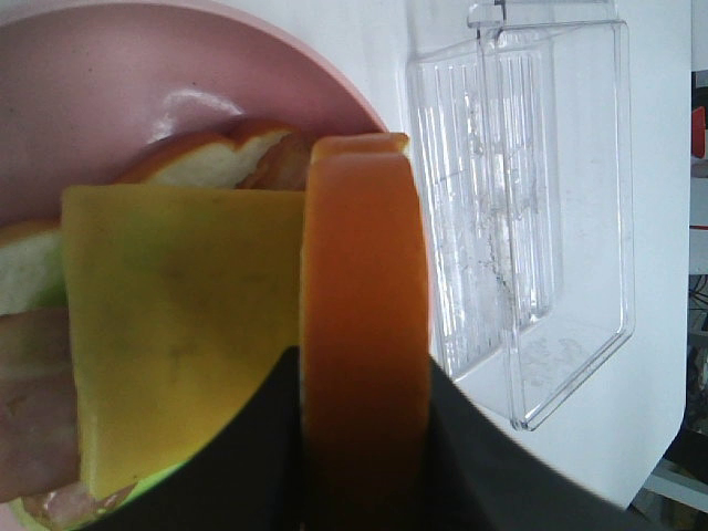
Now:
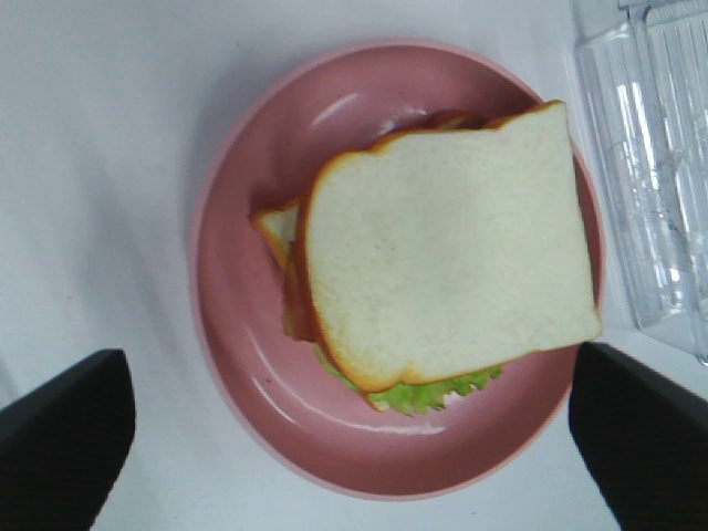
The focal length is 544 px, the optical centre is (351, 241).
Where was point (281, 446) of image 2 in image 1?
out of view
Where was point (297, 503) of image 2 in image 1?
out of view
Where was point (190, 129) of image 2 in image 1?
out of view
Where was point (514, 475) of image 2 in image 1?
out of view
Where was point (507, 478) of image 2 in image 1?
out of view
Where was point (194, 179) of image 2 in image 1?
out of view
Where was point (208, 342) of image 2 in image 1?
out of view
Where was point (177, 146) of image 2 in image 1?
out of view
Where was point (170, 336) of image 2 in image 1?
out of view
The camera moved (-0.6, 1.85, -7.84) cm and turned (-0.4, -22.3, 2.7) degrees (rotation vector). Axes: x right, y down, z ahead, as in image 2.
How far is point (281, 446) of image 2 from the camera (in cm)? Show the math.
Match in image 1: out of view, so can't triangulate
Depth by eye ≈ 24.2 cm
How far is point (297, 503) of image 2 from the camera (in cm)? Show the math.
Match in image 1: out of view, so can't triangulate
Depth by eye ≈ 27.4 cm
